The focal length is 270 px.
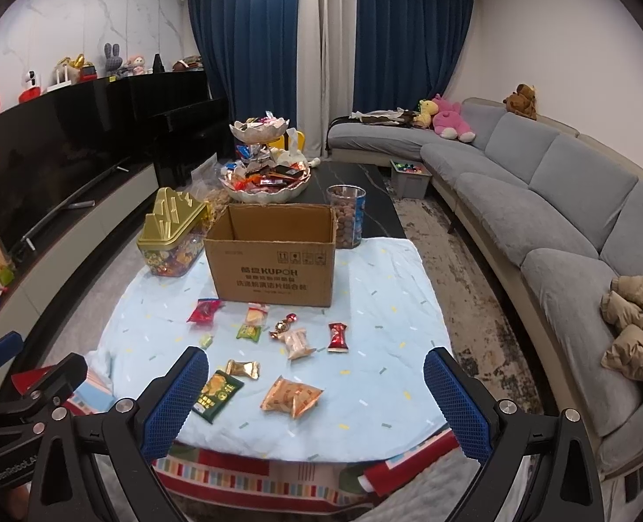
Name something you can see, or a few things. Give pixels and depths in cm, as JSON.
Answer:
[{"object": "jar", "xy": [347, 219], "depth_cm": 64.7}]

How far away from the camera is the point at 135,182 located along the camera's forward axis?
1.42 m

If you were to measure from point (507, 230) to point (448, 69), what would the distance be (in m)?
2.40

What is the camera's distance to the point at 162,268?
57.9 centimetres

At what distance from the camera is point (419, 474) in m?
0.26

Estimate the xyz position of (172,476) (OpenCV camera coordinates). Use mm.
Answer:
(-256, 370, 298)

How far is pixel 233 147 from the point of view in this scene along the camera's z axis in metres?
2.72

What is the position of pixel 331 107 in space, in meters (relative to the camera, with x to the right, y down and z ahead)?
(0.107, -1.620, 2.519)

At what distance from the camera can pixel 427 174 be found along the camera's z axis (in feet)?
5.84

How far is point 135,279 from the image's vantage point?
0.58m

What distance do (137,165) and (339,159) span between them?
5.261ft

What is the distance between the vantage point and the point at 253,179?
2.533ft

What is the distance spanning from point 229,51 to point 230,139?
1.04m

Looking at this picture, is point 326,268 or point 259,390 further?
point 326,268

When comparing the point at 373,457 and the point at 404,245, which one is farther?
the point at 404,245

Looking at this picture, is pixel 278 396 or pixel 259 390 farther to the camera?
pixel 259 390

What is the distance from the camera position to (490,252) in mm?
1057

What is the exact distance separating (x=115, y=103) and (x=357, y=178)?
1833 mm
